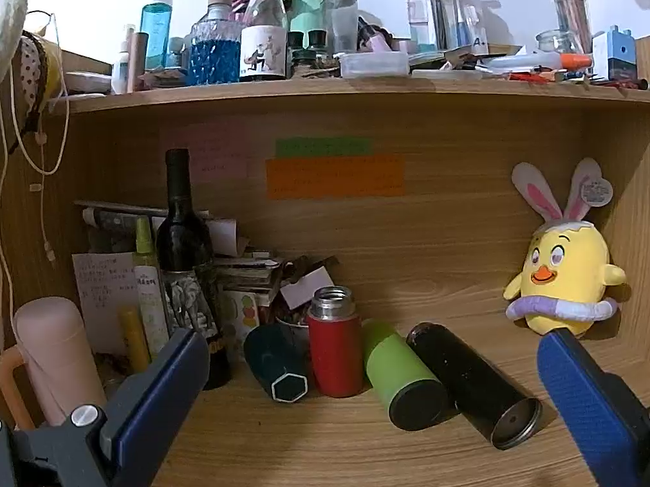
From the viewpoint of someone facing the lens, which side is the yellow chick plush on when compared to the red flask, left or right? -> Left.
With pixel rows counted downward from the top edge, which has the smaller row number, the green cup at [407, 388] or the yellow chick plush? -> The yellow chick plush.
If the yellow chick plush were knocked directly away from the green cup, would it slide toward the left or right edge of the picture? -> Right.
